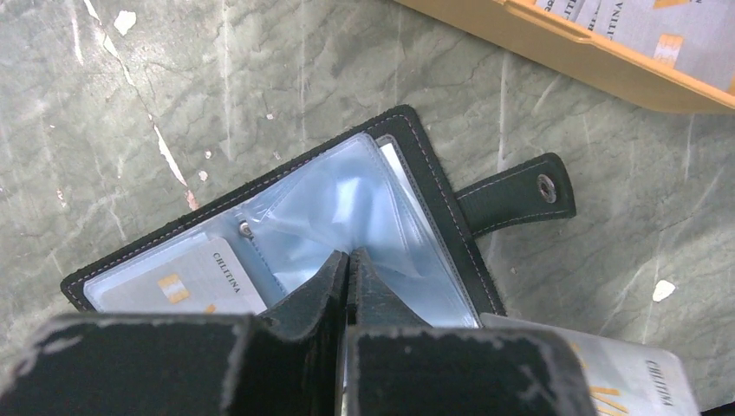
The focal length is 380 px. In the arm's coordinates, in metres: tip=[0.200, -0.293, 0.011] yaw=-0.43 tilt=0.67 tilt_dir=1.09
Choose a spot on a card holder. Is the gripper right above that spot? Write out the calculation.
Card holder: pixel (217, 263)
Spot straight below the gripper: (351, 247)
Error right in the picture ≈ -0.054 m
Error up in the picture ≈ -0.006 m
Picture right, in the arm's axes = (cos(yaw), sin(yaw)) = (cos(-0.43), sin(-0.43)) = (0.909, -0.417)
Picture up, in the arm's axes = (-sin(yaw), cos(yaw)) = (0.417, 0.909)
Move = error right · picture right + error up · picture up = -0.054 · (0.909, -0.417) + (-0.006) · (0.417, 0.909) = (-0.052, 0.017) m
New position = tip + move = (0.200, -0.293) + (-0.052, 0.017) = (0.148, -0.276) m
Distance to move = √((-0.052)² + 0.017²) = 0.055 m
Lined up (within 0.02 m)? 0.055 ≥ 0.02, so no
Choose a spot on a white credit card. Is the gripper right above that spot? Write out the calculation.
White credit card: pixel (200, 283)
Spot straight below the gripper: (351, 247)
Error right in the picture ≈ -0.062 m
Error up in the picture ≈ -0.015 m
Picture right, in the arm's axes = (cos(yaw), sin(yaw)) = (cos(-0.43), sin(-0.43)) = (0.909, -0.417)
Picture up, in the arm's axes = (-sin(yaw), cos(yaw)) = (0.417, 0.909)
Move = error right · picture right + error up · picture up = -0.062 · (0.909, -0.417) + (-0.015) · (0.417, 0.909) = (-0.063, 0.012) m
New position = tip + move = (0.200, -0.293) + (-0.063, 0.012) = (0.137, -0.281) m
Distance to move = √((-0.063)² + 0.012²) = 0.064 m
Lined up (within 0.02 m)? 0.064 ≥ 0.02, so no
